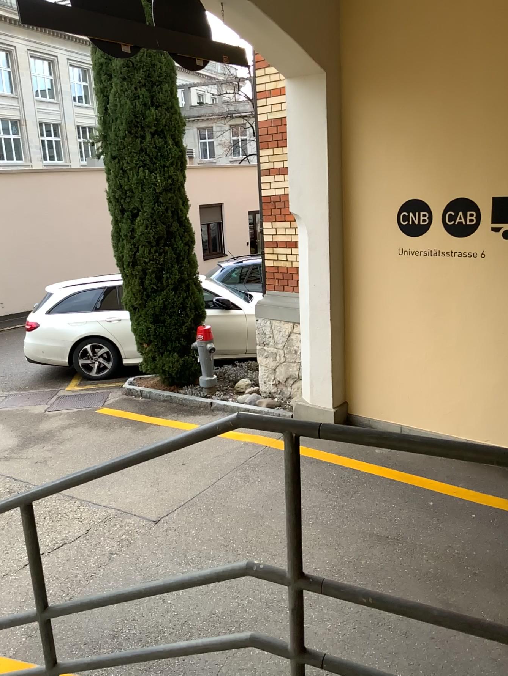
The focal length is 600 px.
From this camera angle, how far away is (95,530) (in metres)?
4.54

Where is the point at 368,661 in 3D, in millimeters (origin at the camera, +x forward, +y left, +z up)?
(3104, -586, -1653)

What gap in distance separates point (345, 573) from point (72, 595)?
5.72 ft

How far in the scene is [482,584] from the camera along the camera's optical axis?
3703 mm

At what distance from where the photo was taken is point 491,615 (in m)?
3.56

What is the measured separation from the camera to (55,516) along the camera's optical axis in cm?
484

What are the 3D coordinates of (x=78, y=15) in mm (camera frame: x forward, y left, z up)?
(3484, 1019, 1872)

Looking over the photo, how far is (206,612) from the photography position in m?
3.49

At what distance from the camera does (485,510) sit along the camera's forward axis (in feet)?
14.7

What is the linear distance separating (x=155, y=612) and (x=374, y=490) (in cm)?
206

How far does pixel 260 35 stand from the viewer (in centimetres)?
465

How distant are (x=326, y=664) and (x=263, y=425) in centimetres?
67

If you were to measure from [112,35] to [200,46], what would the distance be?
30.5 inches

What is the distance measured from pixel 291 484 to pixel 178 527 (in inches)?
122

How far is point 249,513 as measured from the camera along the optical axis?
15.0 feet

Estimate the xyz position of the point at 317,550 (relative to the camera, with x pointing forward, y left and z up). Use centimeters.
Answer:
(410, -43, -144)

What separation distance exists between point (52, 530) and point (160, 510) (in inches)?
32.2

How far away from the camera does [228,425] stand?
1.70 meters
